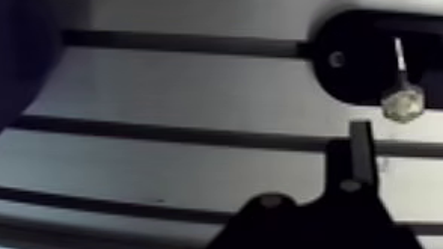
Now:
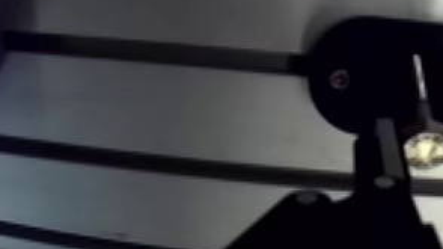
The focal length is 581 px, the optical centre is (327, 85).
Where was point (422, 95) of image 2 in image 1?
[401, 67]
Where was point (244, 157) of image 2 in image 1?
[262, 127]
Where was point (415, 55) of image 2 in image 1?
[396, 38]
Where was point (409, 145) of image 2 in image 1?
[390, 104]
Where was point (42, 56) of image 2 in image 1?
[95, 49]
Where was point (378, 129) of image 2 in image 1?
moved
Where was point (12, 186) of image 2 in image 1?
[65, 161]
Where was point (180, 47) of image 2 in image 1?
[209, 39]
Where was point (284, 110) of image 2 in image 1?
[293, 87]
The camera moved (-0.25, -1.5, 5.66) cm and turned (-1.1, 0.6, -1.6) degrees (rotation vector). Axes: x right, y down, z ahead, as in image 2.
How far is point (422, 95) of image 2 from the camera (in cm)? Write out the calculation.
In image 1: (401, 67)
Lens distortion: small
Corrected for the turn = (401, 67) rotated by (1.1, -0.6, 1.6) degrees = (396, 58)
Parallax in y = 58 - 95 = -37 px
Pixels from centre = 58 - 85 = -27 px
Depth = (focal length * move down - pixels from centre * move ahead) / parallax = (581 * (-1.5) - (-27) * 5.66) / (-37) = (-871.5 - (-152.82)) / (-37) = -718.68 / (-37) = 19.4 cm
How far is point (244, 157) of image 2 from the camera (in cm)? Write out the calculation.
In image 1: (262, 127)
Lens distortion: small
Corrected for the turn = (262, 127) rotated by (1.1, -0.6, 1.6) degrees = (255, 114)
Parallax in y = 114 - 157 = -43 px
Pixels from centre = 114 - 85 = 29 px
Depth = (focal length * move down - pixels from centre * move ahead) / parallax = (581 * (-1.5) - 29 * 5.66) / (-43) = (-871.5 - 164.14) / (-43) = -1035.64 / (-43) = 24.1 cm
